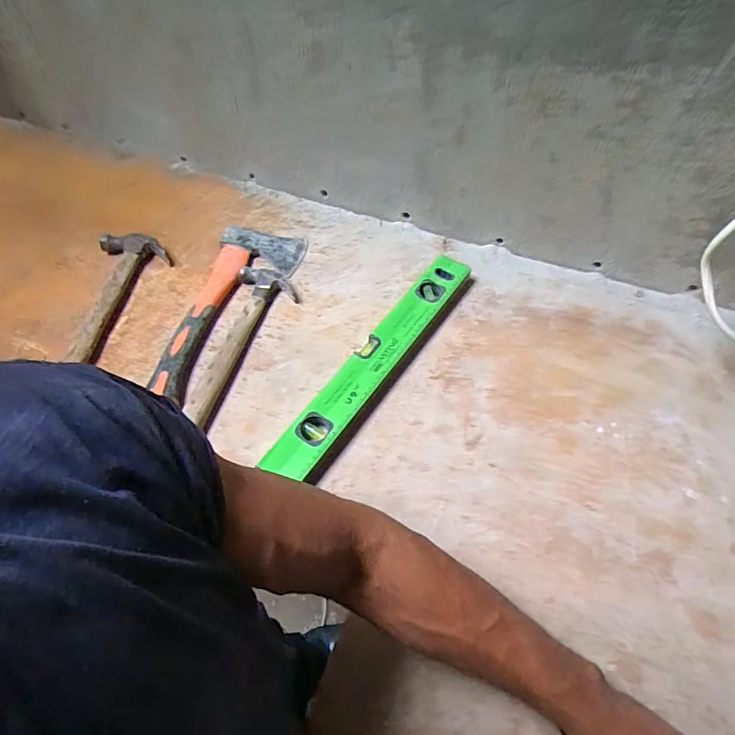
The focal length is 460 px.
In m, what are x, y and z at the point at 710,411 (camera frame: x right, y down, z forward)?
(0.455, 0.059, 0.615)

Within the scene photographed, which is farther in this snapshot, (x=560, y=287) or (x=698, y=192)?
(x=560, y=287)

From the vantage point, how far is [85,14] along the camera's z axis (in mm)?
822

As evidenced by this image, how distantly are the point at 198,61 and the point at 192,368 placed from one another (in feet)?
1.698

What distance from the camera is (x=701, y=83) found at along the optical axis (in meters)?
0.524

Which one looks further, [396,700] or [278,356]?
[278,356]

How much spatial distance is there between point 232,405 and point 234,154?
21.76 inches

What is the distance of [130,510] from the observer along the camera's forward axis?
0.748ft

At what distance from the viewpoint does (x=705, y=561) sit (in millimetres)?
515

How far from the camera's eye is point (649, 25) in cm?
53.9

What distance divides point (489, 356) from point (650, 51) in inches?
16.15

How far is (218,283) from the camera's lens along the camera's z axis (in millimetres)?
760

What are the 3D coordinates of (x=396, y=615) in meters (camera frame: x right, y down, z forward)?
(0.023, 0.202, 0.378)

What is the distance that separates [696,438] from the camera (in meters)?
0.596

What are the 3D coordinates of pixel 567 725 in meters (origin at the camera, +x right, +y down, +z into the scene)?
(0.163, 0.291, 0.377)

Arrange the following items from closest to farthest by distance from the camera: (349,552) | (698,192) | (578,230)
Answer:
(349,552) → (698,192) → (578,230)

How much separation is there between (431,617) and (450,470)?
0.758 ft

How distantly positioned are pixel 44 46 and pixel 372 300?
33.74 inches

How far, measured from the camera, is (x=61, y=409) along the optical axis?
22.8cm

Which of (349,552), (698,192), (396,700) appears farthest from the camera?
(698,192)

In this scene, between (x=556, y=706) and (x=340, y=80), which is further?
(x=340, y=80)

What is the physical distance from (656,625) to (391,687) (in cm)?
28.1

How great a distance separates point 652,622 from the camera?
48.3 centimetres
